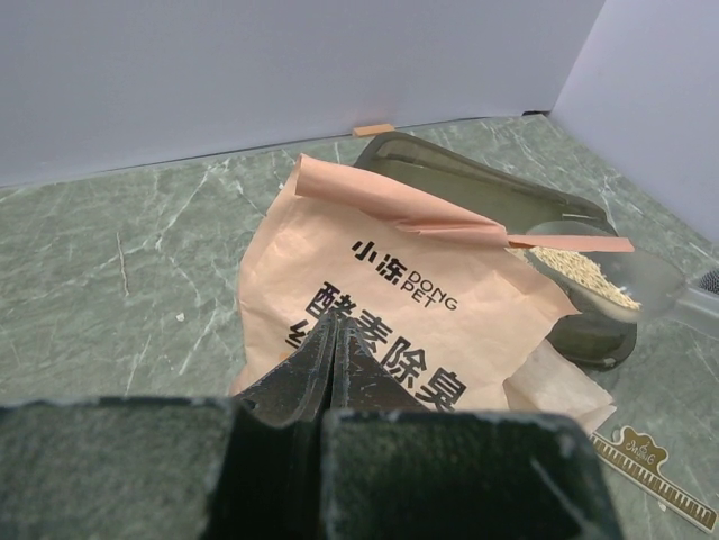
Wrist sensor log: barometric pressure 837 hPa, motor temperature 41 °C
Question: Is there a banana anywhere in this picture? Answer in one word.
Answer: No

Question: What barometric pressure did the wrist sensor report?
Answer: The wrist sensor reported a barometric pressure of 837 hPa.

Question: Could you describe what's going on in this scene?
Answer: A peach-colored bag with dark printed lettering sits on a green marbled surface, in front of a dark greenish tray. A translucent scoop holding pale pellets is at the right, and a decorative ruler-like strip lies near the lower right corner. Plain pale walls stand behind, and dark gripper jaws fill the bottom of the view.

Question: I want to know how far the printed bag located at (x=416, y=291) is from the camera. Report lengths in cm.
Answer: 24.3

Question: Estimate the distance between the camera and the spot at pixel (x=417, y=263). Report lengths in cm.
Answer: 24.1

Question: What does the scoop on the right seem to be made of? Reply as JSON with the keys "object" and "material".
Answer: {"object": "scoop", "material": "translucent plastic"}

